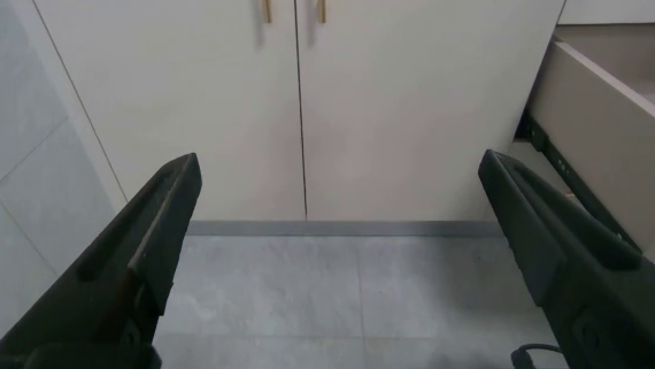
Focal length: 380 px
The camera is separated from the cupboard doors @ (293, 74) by 66.2 centimeters.
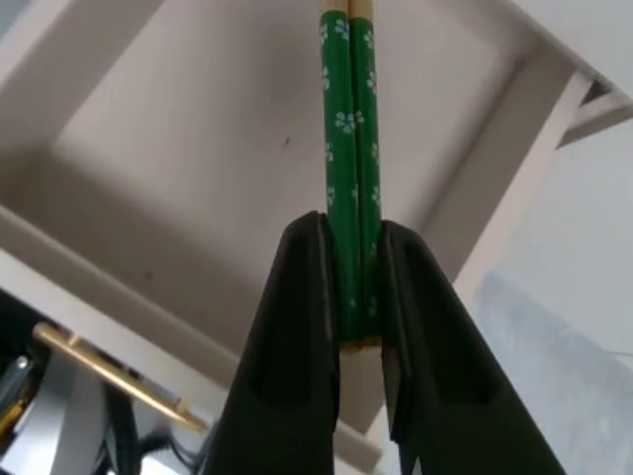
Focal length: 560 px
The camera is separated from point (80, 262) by 36.2 centimeters.
